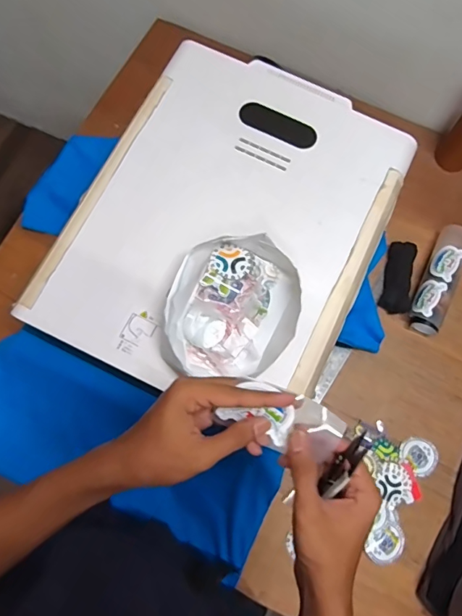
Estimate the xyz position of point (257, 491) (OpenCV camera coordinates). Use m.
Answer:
(0.038, 0.265, 0.647)

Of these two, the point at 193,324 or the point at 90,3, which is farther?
the point at 90,3

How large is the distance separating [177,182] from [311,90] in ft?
0.84

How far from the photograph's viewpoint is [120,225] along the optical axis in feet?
2.07

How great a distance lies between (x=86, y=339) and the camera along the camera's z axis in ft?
1.90

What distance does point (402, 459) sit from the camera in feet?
2.34

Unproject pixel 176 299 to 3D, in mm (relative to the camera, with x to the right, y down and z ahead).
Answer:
(-67, -10, 550)

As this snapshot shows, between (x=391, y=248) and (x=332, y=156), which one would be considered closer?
(x=332, y=156)

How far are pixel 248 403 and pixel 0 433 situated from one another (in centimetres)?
50.7

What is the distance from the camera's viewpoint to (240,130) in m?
0.67

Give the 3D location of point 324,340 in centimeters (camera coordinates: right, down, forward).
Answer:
(12.5, 4.4, 59.7)

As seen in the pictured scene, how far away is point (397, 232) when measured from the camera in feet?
2.69

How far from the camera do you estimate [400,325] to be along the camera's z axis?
2.539 feet

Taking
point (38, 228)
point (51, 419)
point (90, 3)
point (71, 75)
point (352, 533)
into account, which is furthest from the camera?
point (71, 75)

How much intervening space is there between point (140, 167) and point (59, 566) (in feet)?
1.64

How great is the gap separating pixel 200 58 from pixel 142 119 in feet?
0.44

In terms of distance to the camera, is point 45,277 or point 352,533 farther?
point 45,277

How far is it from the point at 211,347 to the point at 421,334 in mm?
403

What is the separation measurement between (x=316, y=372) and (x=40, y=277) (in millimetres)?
388

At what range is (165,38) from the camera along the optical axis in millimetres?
938

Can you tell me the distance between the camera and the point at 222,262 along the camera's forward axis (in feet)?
1.94

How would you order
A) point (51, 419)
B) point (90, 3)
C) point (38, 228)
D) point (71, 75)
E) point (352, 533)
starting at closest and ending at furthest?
point (352, 533)
point (51, 419)
point (38, 228)
point (90, 3)
point (71, 75)

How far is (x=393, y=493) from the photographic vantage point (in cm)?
69.9
